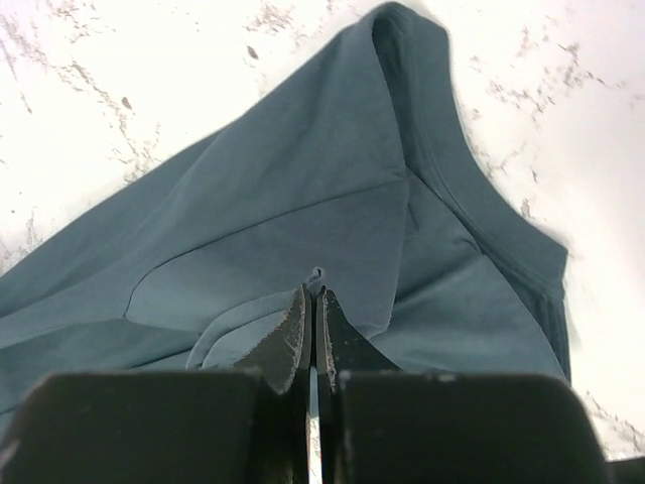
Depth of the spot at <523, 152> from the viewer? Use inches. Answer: about 9.8 in
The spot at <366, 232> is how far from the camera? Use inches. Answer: about 10.7 in
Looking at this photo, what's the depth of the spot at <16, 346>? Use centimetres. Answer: about 39.2 cm
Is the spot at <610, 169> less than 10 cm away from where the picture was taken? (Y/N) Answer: N
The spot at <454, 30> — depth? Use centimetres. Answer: about 25.3 cm
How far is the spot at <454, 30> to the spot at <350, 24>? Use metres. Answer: about 0.071 m
